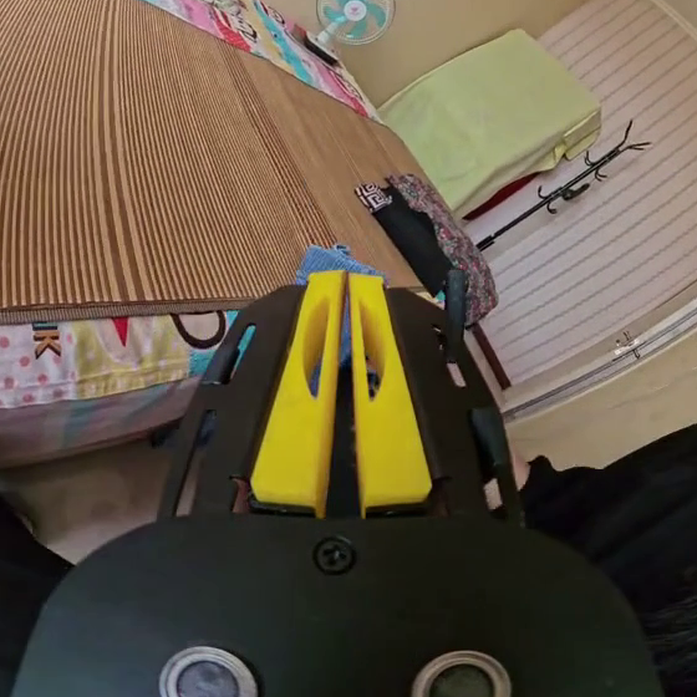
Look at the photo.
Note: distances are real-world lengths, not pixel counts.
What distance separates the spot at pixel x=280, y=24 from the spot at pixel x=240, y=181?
Close to 147.9 cm.
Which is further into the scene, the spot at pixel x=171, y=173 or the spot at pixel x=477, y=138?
The spot at pixel x=477, y=138 is further.
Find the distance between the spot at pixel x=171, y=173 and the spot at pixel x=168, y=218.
It's about 9.2 cm.
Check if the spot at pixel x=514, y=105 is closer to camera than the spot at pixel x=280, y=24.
no
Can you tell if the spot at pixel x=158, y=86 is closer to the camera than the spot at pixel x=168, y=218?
no
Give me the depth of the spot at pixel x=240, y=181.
Approximately 55.8 cm.
